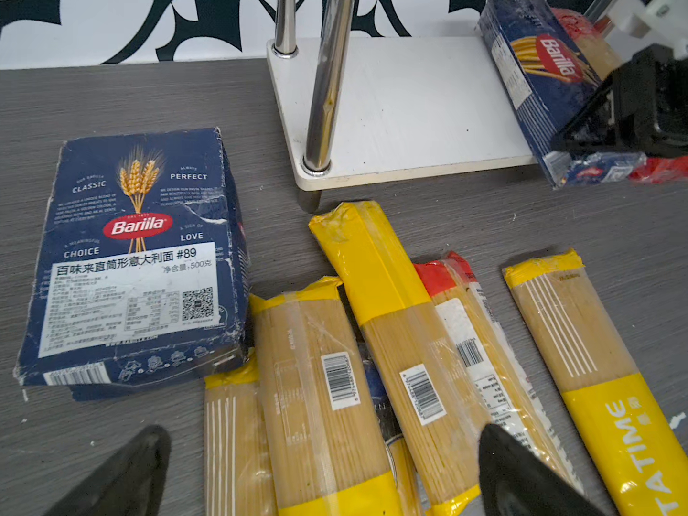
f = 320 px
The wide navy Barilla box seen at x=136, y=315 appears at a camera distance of 23 centimeters.
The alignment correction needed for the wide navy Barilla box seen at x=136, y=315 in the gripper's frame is 13 centimeters left and 4 centimeters down.
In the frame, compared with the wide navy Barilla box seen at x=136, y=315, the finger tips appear lower.
